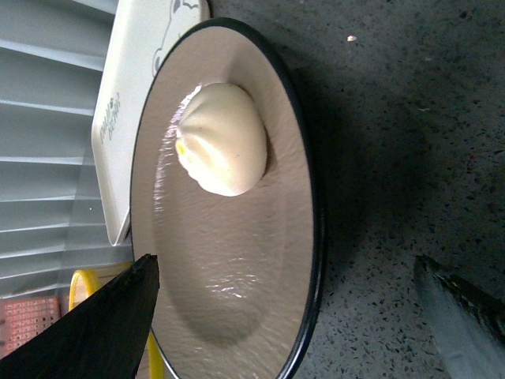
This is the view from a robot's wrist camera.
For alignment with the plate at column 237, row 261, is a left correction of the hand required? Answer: Yes.
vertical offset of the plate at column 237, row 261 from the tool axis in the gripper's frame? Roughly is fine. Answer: 3 inches down.
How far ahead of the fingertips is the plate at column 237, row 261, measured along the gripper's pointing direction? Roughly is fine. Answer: About 3 inches.
